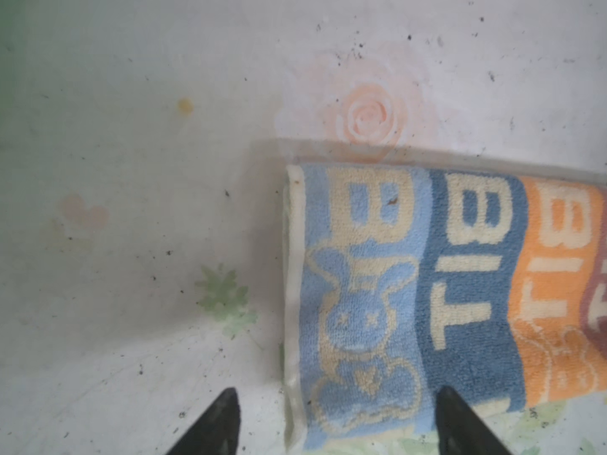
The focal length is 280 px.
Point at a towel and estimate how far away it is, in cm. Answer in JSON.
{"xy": [474, 281], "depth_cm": 16.1}
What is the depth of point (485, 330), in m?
0.164
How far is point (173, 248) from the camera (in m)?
0.128
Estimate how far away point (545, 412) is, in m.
0.209
